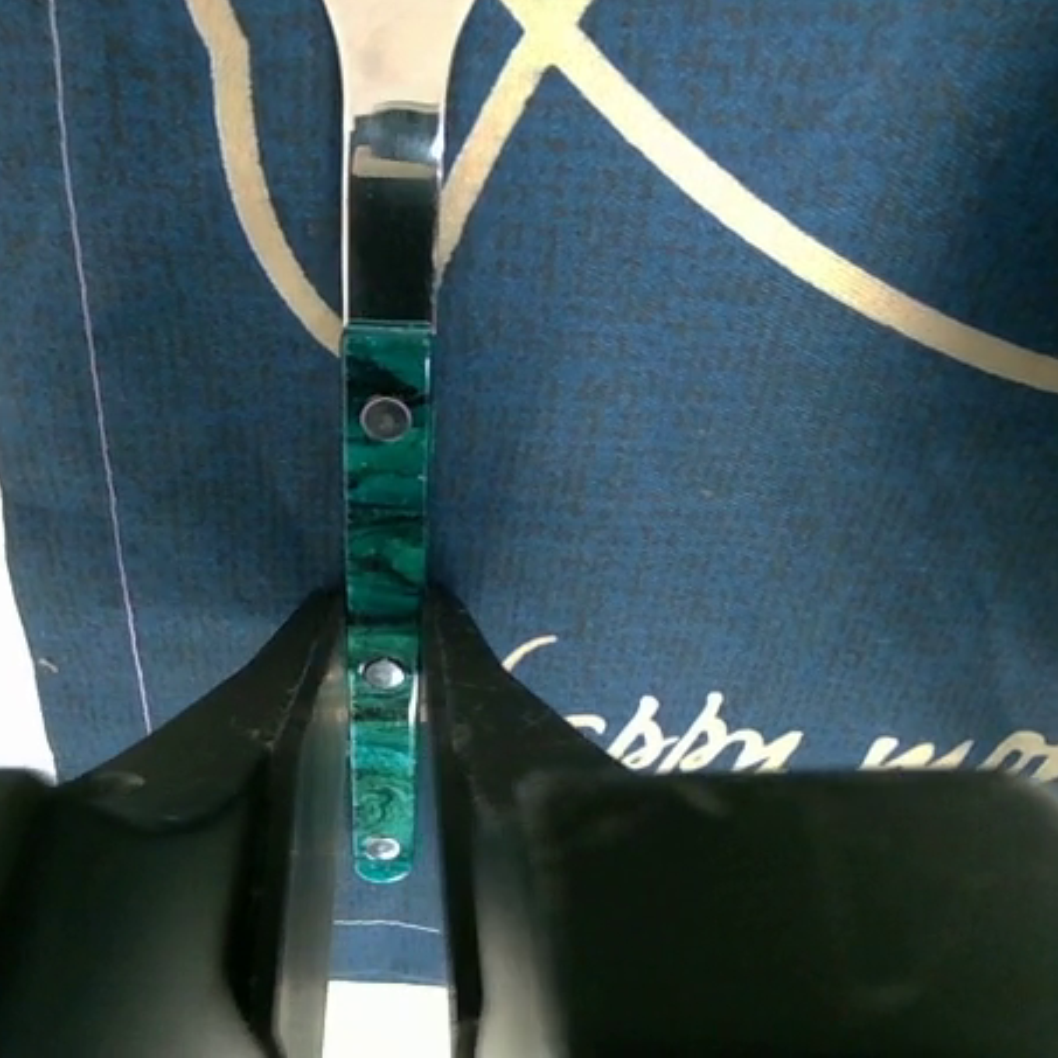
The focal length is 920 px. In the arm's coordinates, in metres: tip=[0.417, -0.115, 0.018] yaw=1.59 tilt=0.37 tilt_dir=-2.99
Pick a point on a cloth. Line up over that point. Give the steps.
Cloth: pixel (804, 246)
Spot straight below the gripper: (388, 610)
Error right in the image ≈ 0.053 m
Error up in the image ≈ 0.061 m
Image right, in the arm's axes = (cos(yaw), sin(yaw)) = (cos(1.59), sin(1.59)) = (-0.019, 1.000)
Image up, in the arm's axes = (-sin(yaw), cos(yaw)) = (-1.000, -0.019)
Move = error right × image right + error up × image up = 0.053 × (-0.019, 1.000) + 0.061 × (-1.000, -0.019) = (-0.062, 0.052) m
Target = tip + move = (0.417, -0.115) + (-0.062, 0.052) = (0.355, -0.063) m
Distance to move = √((-0.062)² + 0.052²) = 0.081 m
Lined up already (within 0.02 m)? 0.081 ≥ 0.02, so no
